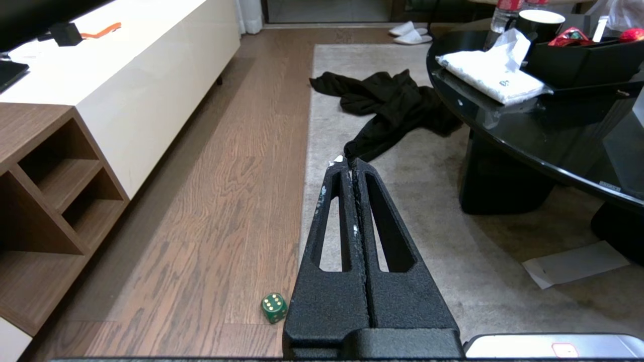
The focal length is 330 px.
Input: In this picture, how far from the camera is the rug near (x=432, y=211)?
[a] 0.975 m
[b] 1.952 m
Output: [a]
Input: I want to know how far the black cloth near (x=392, y=106) is from the camera.
[a] 7.079 m
[b] 3.979 m
[c] 1.257 m
[d] 2.237 m
Output: [c]
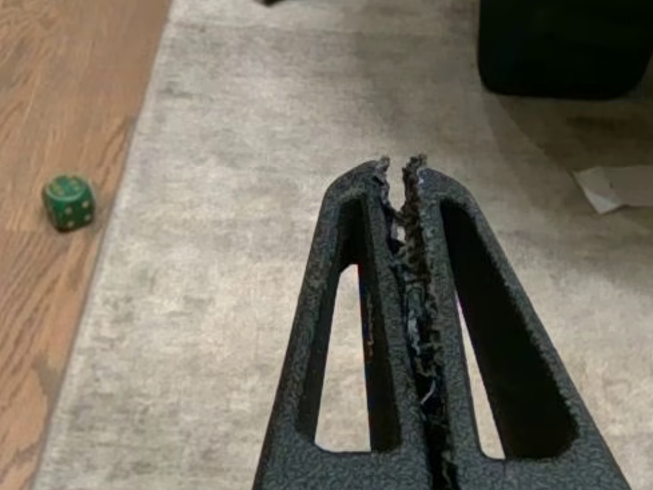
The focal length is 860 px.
Input: In this picture, how far from the camera is the surface at (x=76, y=196)?
[a] 0.983 m
[b] 2.011 m
[c] 4.113 m
Output: [a]
Input: I want to know how far the surface at (x=617, y=309) is from the camera.
[a] 0.623 m
[b] 0.979 m
[c] 0.252 m
[d] 0.396 m
Output: [b]
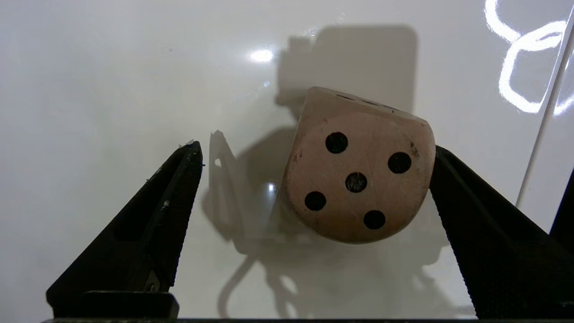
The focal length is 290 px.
Input: In this picture, how far from the camera is the surface at (x=111, y=25)?
[a] 0.148 m
[b] 0.074 m
Output: [a]
Input: I want to know how far the surface at (x=78, y=177) is from the camera.
[a] 0.174 m
[b] 0.087 m
[c] 0.247 m
[d] 0.123 m
Output: [a]
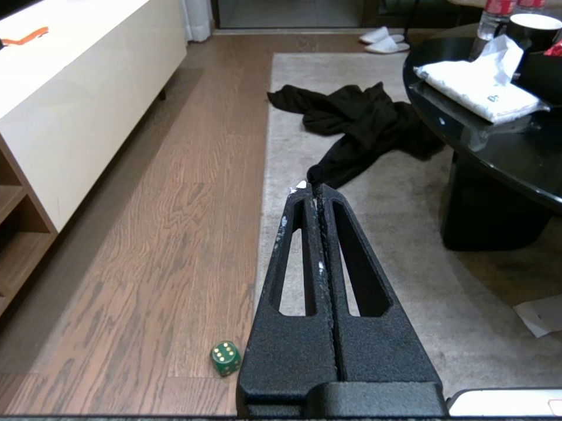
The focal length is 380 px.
Input: In this picture, how far from the camera is the wood floor near (x=170, y=234)?
[a] 1.792 m
[b] 0.341 m
[c] 1.031 m
[d] 0.593 m
Output: [c]
Input: I want to know how far the rug near (x=405, y=234) is from the camera.
[a] 0.513 m
[b] 1.017 m
[c] 0.259 m
[d] 0.131 m
Output: [b]
